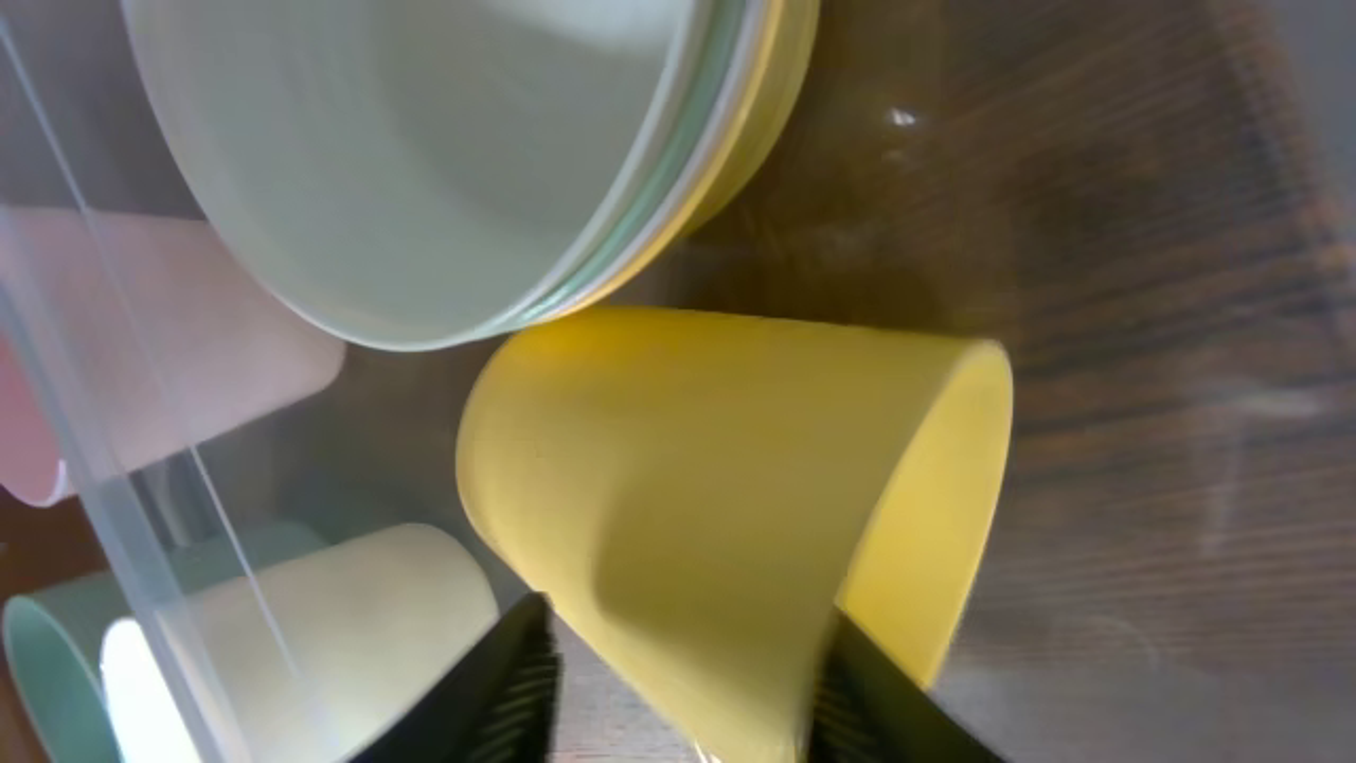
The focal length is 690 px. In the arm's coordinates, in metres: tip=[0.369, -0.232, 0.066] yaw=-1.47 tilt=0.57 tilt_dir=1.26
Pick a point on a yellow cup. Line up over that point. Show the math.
Yellow cup: at (732, 469)
Where the gripper would land: (835, 471)
Offset right in the picture ≈ 0.007 m, ignoring height (the point only appears left of the landing spot because of the viewpoint)
Offset up in the picture ≈ 0.024 m
Picture right, in the arm's axes = (cos(yaw), sin(yaw)) = (cos(-1.47), sin(-1.47)) = (0.101, -0.995)
Picture up, in the arm's axes = (-sin(yaw), cos(yaw)) = (0.995, 0.101)
Move = offset right * picture right + offset up * picture up = 0.007 * (0.101, -0.995) + 0.024 * (0.995, 0.101) = (0.025, -0.005) m
Goal = tip + move = (0.369, -0.232) + (0.025, -0.005) = (0.394, -0.237) m
Length of the move = sqrt(0.025^2 + (-0.005)^2) = 0.025 m
Lined up before moving (within 0.02 m)? 0.025 >= 0.02, so no
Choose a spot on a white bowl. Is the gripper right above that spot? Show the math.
White bowl: at (416, 138)
Where the gripper would land: (835, 471)
Offset right in the picture ≈ -0.084 m
Offset up in the picture ≈ 0.071 m
Picture right, in the arm's axes = (cos(yaw), sin(yaw)) = (cos(-1.47), sin(-1.47)) = (0.101, -0.995)
Picture up, in the arm's axes = (-sin(yaw), cos(yaw)) = (0.995, 0.101)
Move = offset right * picture right + offset up * picture up = -0.084 * (0.101, -0.995) + 0.071 * (0.995, 0.101) = (0.062, 0.091) m
Goal = tip + move = (0.369, -0.232) + (0.062, 0.091) = (0.431, -0.141) m
Length of the move = sqrt(0.062^2 + 0.091^2) = 0.110 m
Lined up (within 0.02 m)? 0.110 >= 0.02, so no
